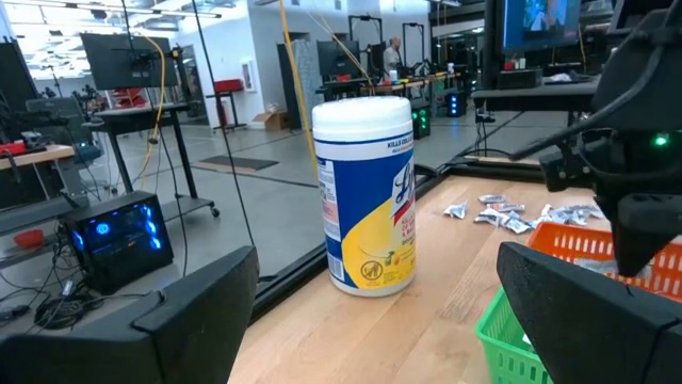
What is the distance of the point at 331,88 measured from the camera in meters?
3.838

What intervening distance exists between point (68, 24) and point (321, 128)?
16.145 feet

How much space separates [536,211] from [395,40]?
4573 millimetres

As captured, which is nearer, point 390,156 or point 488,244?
point 390,156

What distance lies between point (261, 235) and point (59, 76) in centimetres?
349.2

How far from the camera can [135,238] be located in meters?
1.797

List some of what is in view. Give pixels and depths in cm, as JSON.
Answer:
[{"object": "white-lidded tub", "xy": [368, 192], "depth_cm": 32.8}]

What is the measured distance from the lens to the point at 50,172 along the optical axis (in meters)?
1.627

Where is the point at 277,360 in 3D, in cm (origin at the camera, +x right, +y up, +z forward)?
(-6.1, -15.2, 31.8)

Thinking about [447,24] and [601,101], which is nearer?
[601,101]

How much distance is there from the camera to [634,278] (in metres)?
0.357

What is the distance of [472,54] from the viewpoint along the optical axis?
452.8 cm

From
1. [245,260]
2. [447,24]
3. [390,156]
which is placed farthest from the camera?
[447,24]

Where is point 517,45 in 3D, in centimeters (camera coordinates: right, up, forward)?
(51.2, 44.3, 100.9)

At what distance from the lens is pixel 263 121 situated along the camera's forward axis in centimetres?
527.3

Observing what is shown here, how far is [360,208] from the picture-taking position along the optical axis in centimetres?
33.5

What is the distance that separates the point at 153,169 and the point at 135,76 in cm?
184.2

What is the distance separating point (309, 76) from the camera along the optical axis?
398.7cm
